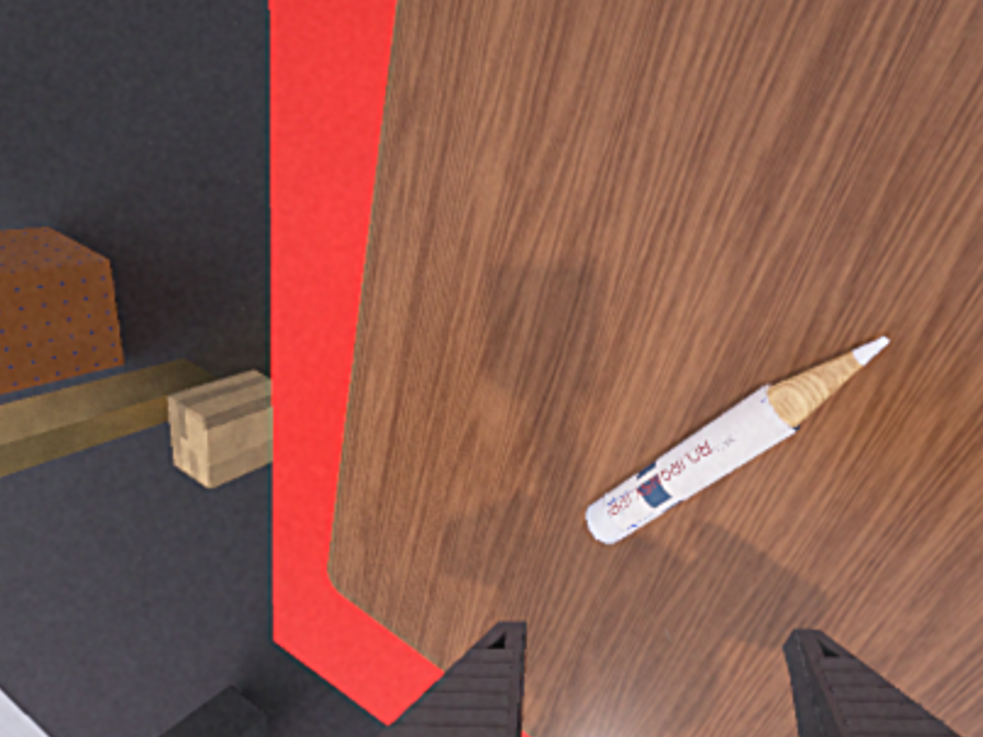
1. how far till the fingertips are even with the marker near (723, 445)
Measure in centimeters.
7
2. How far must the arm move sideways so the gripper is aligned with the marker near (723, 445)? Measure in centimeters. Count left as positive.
-3
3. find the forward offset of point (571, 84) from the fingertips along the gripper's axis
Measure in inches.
6
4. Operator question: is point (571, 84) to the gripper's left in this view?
Yes
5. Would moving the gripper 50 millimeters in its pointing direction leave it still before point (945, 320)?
Yes
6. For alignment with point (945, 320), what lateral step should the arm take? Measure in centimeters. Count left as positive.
-8
